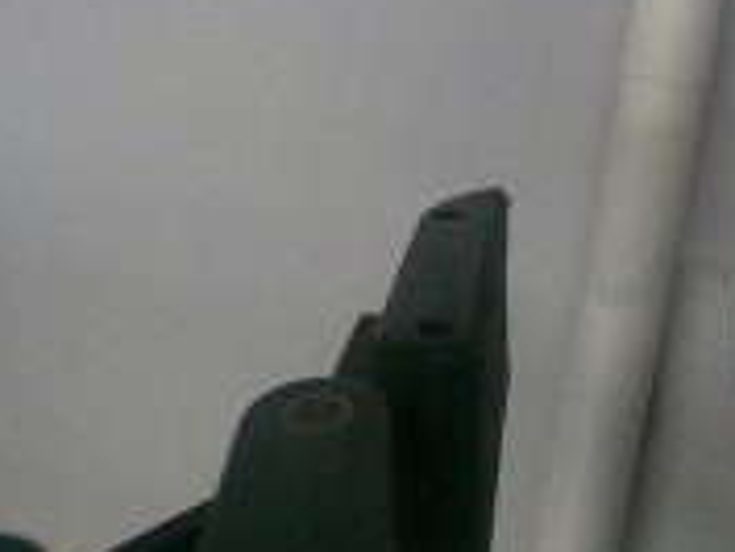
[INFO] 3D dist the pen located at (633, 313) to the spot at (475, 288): 5.6 cm.
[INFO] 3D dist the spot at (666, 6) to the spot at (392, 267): 6.1 cm.
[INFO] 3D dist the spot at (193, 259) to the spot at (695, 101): 9.5 cm.
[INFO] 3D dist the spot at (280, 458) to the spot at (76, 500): 13.7 cm.
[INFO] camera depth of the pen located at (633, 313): 12.8 cm.
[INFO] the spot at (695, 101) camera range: 12.2 cm.
